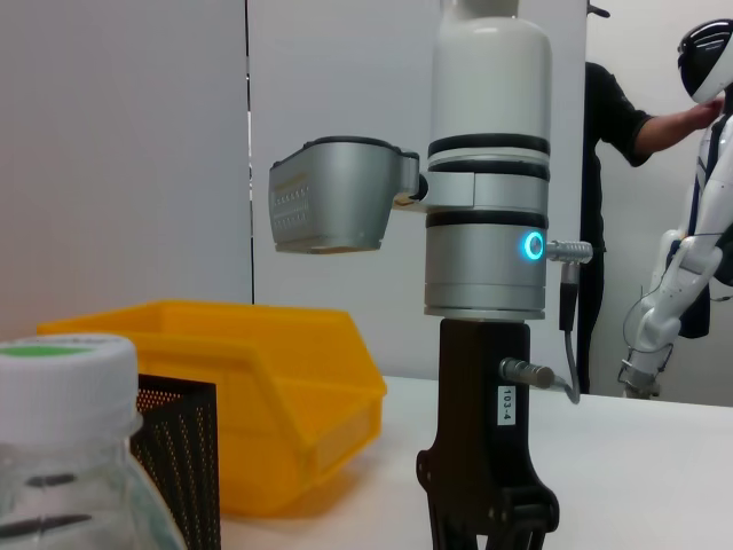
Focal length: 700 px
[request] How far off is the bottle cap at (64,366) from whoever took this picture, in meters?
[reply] 0.136 m.
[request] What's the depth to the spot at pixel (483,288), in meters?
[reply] 0.317 m.
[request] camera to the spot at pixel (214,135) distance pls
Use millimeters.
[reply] 814 mm.
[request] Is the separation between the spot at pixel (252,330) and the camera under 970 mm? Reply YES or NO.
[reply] YES.
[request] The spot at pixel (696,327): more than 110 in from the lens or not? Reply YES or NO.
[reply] NO.
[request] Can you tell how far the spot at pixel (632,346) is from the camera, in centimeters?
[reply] 191.7 cm.
